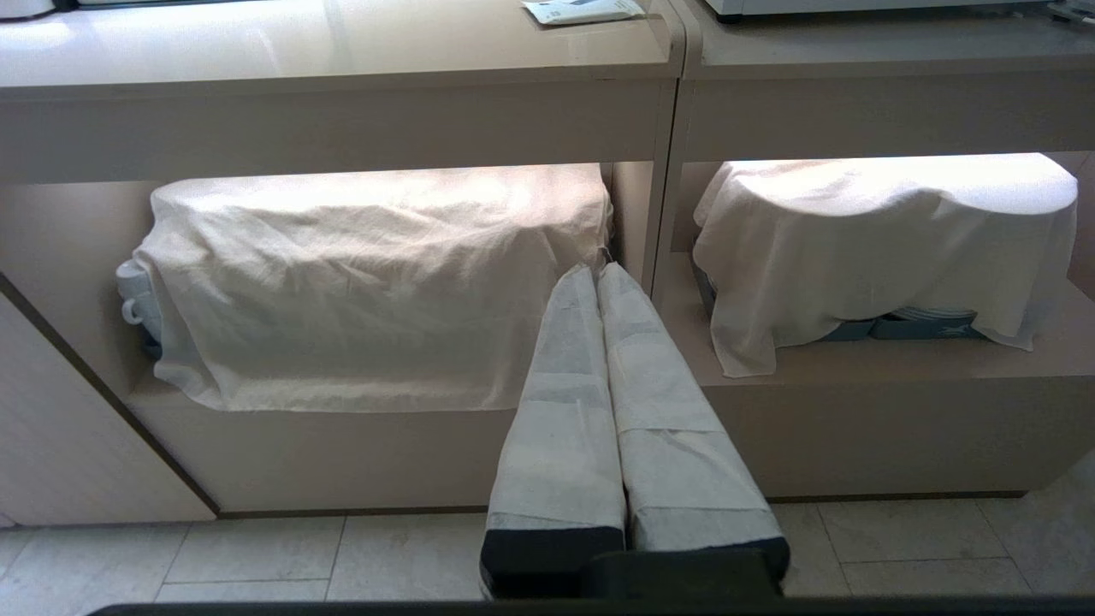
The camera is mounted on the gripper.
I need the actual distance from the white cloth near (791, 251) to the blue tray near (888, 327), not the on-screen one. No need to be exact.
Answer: 26 centimetres
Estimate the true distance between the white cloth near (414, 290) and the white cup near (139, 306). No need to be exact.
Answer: 43 centimetres
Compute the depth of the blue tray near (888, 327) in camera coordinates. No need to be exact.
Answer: 93 centimetres
